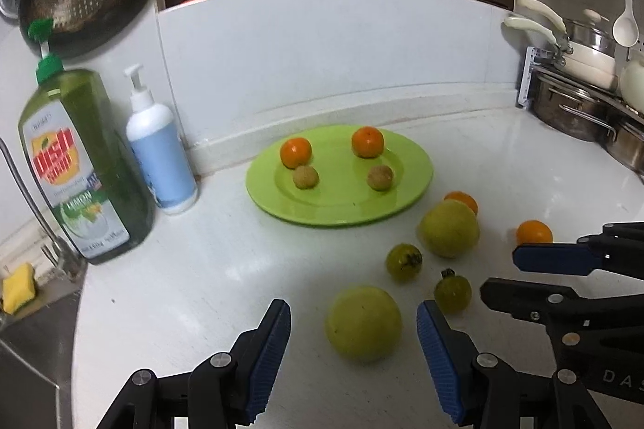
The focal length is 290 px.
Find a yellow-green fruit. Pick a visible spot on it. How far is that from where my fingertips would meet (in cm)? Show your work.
Where the fingertips would meet: at (352, 307), depth: about 13.1 cm
Yellow-green fruit: at (363, 323), depth: about 15.9 cm
Forward = object depth - fingertip depth = 15.9 - 13.1 = 2.8 cm
Right of the fingertips: about 0.6 cm
Down from the fingertips: about 1.7 cm
Straight-line distance = sqrt(forward^2 + right^2 + down^2) = sqrt(2.8^2 + 0.6^2 + 1.7^2) = 3.3 cm
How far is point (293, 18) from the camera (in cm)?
30.1
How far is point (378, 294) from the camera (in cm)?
17.2
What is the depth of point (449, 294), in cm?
19.3
